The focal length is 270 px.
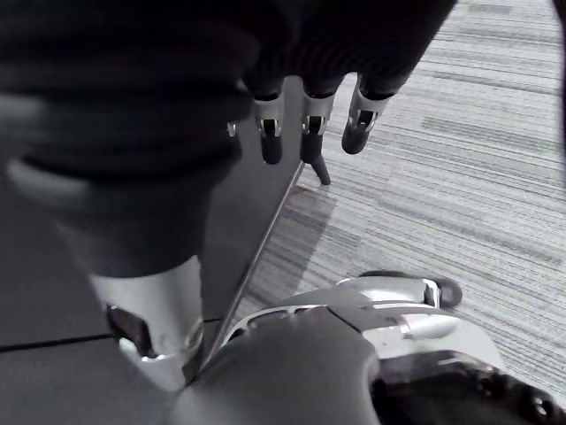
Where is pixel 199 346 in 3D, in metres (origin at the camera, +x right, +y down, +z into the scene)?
(-0.024, 0.039, 0.085)

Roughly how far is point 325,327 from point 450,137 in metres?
0.721

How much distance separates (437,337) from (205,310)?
0.321 metres

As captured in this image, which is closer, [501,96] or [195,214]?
[195,214]

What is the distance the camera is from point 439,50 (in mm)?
724

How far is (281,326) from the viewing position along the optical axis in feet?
0.352

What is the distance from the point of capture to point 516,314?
1.661 ft

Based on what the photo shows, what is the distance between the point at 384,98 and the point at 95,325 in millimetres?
281

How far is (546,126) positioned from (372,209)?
410 mm

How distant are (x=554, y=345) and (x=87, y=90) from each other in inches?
28.60

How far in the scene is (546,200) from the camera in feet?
1.770

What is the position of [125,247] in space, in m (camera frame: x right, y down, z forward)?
(-0.031, 0.005, 0.056)

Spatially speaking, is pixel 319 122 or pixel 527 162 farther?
pixel 527 162

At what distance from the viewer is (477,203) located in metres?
0.587

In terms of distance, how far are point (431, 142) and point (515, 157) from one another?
0.171 meters

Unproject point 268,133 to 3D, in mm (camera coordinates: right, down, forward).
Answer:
(-4, -50, 149)

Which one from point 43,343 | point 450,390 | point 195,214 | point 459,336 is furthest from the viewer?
point 43,343

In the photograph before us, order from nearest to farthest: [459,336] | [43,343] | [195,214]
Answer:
1. [195,214]
2. [459,336]
3. [43,343]

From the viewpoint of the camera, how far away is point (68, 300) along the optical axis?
8.28 inches

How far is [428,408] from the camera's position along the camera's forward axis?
88mm

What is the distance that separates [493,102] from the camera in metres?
0.638

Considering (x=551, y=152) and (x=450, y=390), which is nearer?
(x=450, y=390)

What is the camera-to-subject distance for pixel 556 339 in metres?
0.472
